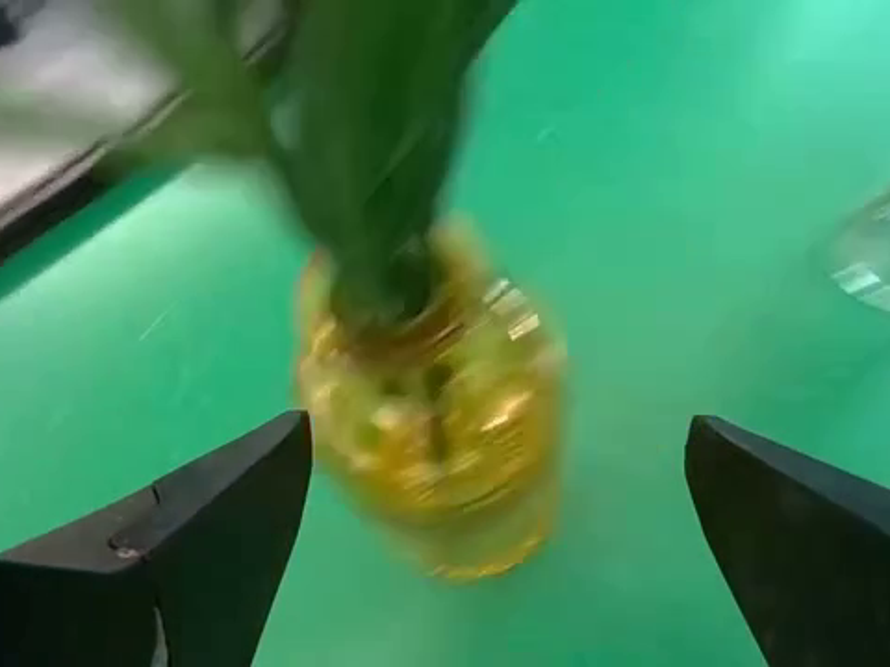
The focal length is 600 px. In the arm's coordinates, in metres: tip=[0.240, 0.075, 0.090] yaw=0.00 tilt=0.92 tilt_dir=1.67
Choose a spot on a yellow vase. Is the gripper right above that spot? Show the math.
Yellow vase: at (429, 417)
Spot straight below the gripper: (488, 496)
Offset right in the image ≈ -0.011 m
Offset up in the image ≈ 0.012 m
Image right, in the arm's axes = (cos(yaw), sin(yaw)) = (cos(0.00), sin(0.00)) = (1.000, 0.000)
Image up, in the arm's axes = (-sin(yaw), cos(yaw)) = (0.000, 1.000)
Move = offset right * image right + offset up * image up = -0.011 * (1.000, 0.000) + 0.012 * (0.000, 1.000) = (-0.011, 0.012) m
Target = tip + move = (0.240, 0.075) + (-0.011, 0.012) = (0.229, 0.087) m
Distance to move = sqrt((-0.011)^2 + 0.012^2) = 0.016 m
Lined up (within 0.02 m)? 0.016 < 0.02, so yes
